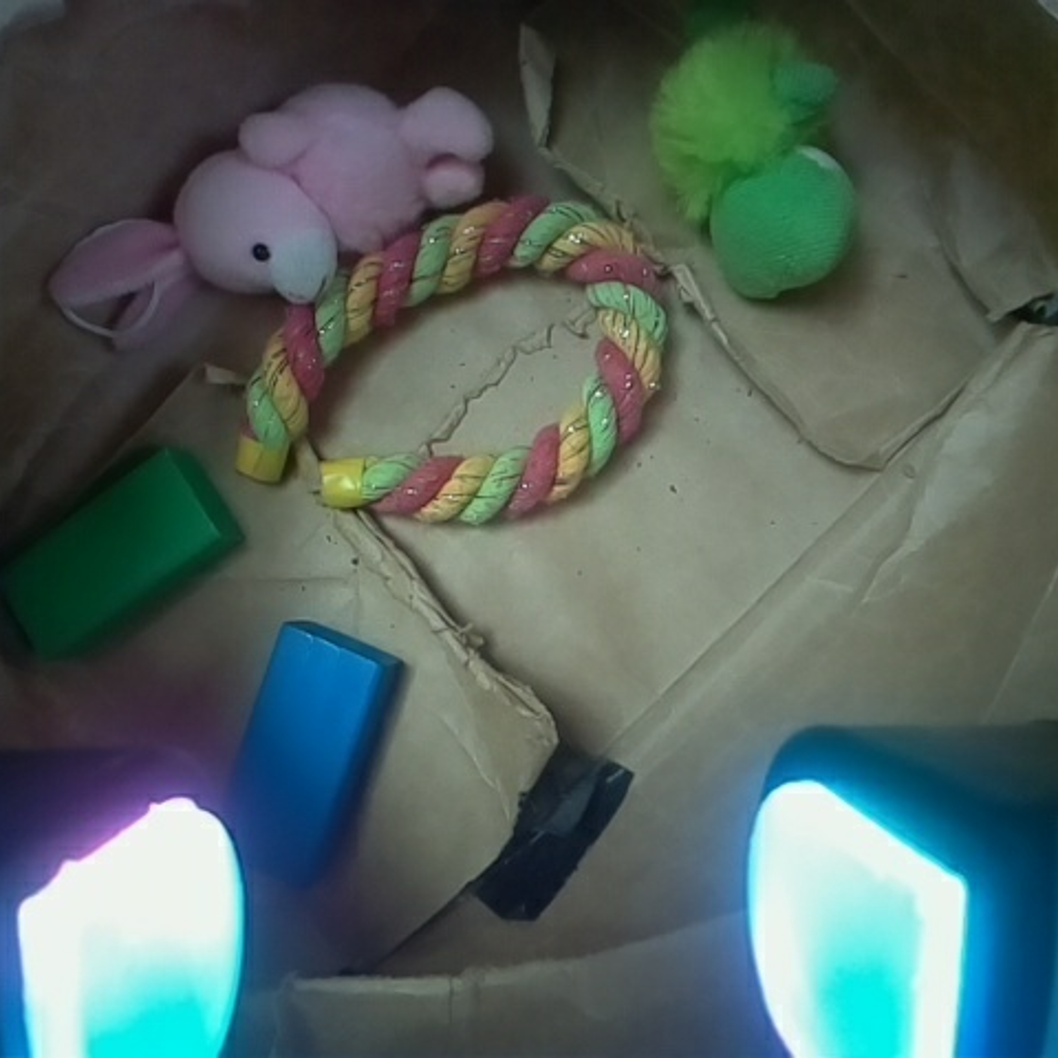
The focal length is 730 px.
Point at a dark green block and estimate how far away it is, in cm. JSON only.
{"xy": [117, 549], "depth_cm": 21.3}
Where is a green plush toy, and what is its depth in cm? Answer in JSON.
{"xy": [754, 157], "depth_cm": 18.2}
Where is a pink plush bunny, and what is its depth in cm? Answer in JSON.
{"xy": [314, 199], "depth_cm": 19.4}
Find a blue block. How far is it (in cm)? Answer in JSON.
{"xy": [314, 737], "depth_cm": 20.8}
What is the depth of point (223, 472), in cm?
22.9
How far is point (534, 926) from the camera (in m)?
0.205
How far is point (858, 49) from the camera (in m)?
0.188
